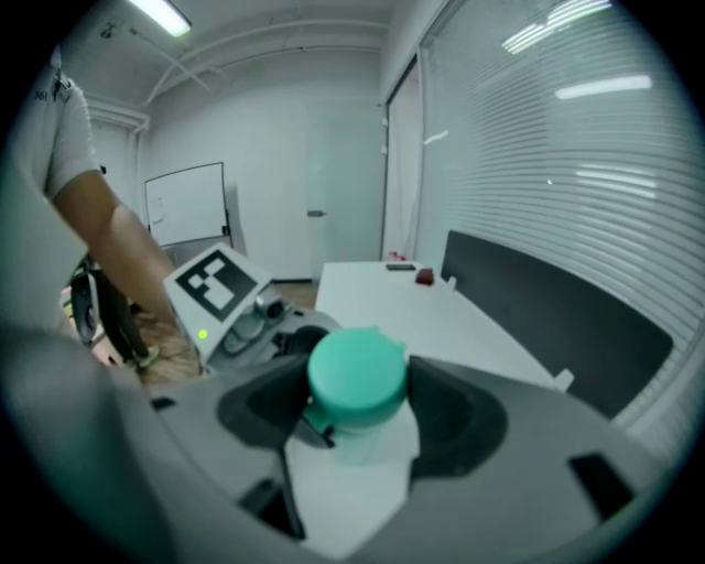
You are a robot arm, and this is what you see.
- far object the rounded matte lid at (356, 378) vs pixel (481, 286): pixel (481, 286)
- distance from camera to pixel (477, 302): 54.9 cm
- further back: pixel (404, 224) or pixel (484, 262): pixel (404, 224)
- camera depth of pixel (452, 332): 45.0 cm
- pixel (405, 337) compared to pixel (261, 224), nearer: pixel (405, 337)
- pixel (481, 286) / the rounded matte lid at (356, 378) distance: 64.7 cm
